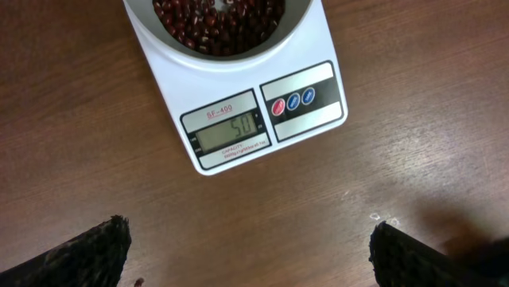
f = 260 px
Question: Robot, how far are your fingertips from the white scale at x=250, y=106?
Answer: around 148 millimeters

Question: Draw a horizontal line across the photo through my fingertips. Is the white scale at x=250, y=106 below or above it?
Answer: above

